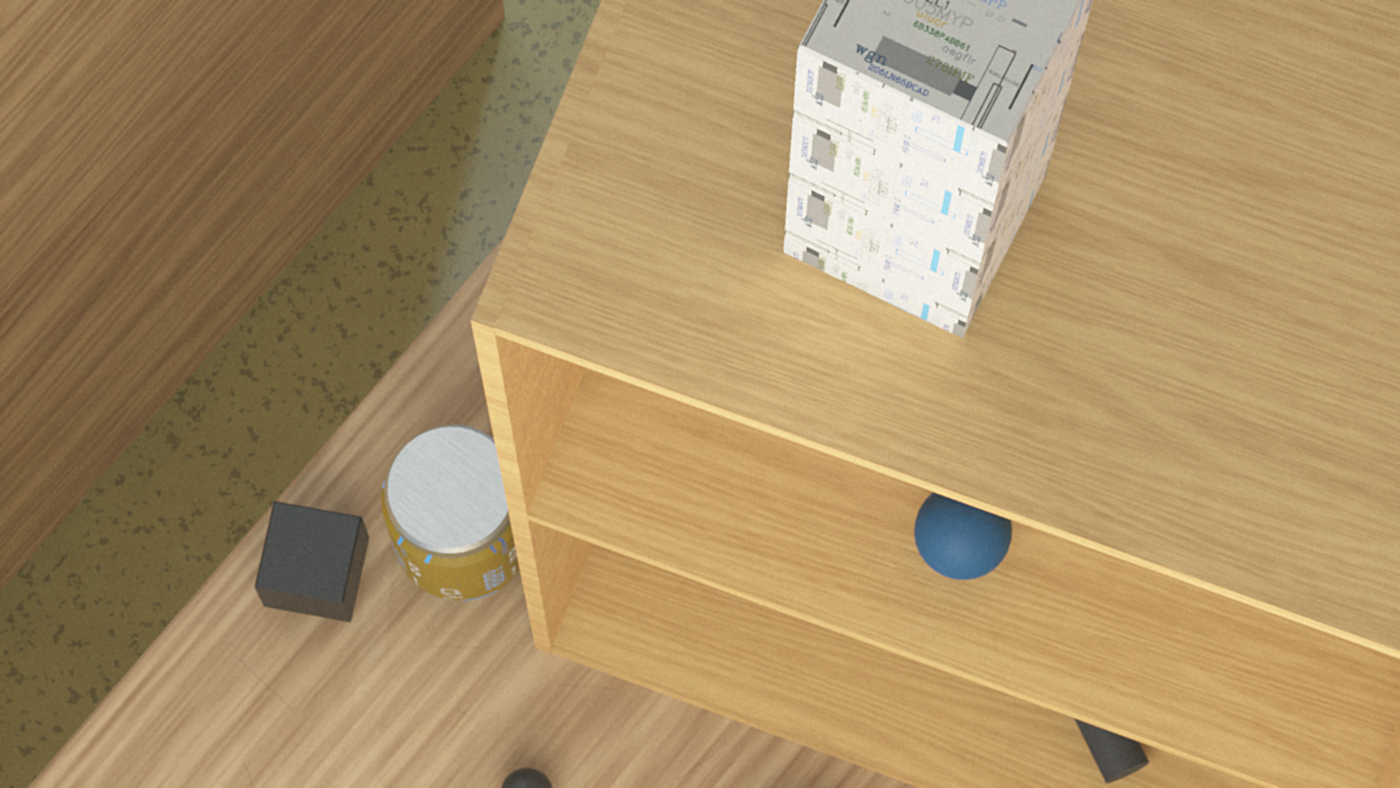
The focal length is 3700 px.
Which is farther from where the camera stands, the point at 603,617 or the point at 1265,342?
the point at 603,617

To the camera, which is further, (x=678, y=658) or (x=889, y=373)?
(x=678, y=658)

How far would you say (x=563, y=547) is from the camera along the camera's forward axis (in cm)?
180.4

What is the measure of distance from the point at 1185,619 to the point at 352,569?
469 millimetres

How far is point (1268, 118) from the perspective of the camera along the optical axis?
1.393 metres

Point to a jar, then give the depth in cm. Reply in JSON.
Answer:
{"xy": [450, 513], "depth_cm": 183.0}

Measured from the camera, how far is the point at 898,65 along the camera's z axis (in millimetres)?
1177

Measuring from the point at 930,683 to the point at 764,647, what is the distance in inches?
3.43

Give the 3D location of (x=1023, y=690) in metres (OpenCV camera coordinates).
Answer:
(0.141, 0.129, 1.614)

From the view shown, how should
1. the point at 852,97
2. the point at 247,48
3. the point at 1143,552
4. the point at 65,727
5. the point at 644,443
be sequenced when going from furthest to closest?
the point at 65,727 > the point at 247,48 > the point at 644,443 > the point at 1143,552 > the point at 852,97

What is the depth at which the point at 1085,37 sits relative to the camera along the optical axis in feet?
4.600

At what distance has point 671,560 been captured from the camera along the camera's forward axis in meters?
1.631

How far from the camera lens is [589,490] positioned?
1.639 metres

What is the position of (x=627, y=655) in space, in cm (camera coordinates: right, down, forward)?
(-3.7, 13.4, 190.2)

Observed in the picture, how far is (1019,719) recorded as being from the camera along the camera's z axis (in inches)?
74.52

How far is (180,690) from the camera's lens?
6.254ft

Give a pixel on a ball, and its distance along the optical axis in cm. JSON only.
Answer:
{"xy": [960, 537], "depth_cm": 159.1}

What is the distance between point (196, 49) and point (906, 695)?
0.794 metres

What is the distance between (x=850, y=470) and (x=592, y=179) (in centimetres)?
30.0
